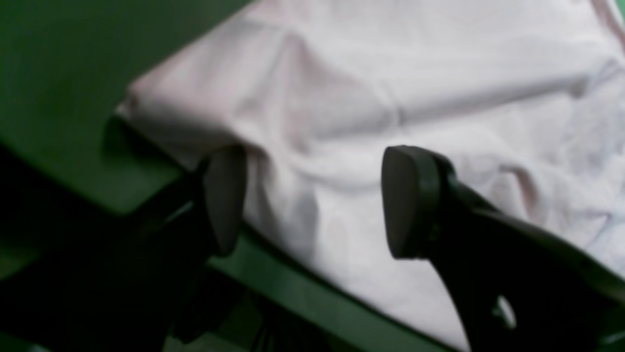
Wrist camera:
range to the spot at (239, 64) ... 128 mm
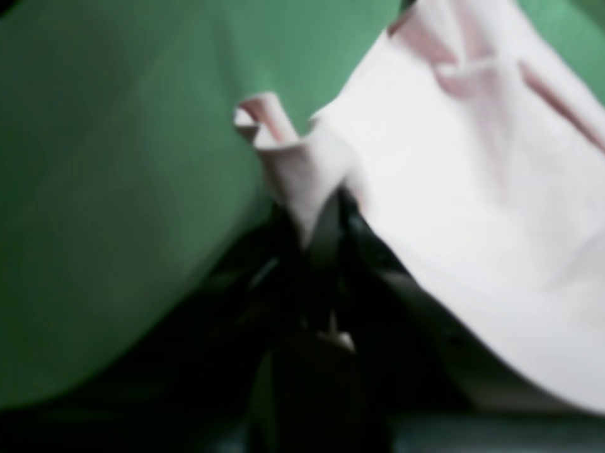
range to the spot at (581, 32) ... 380 mm
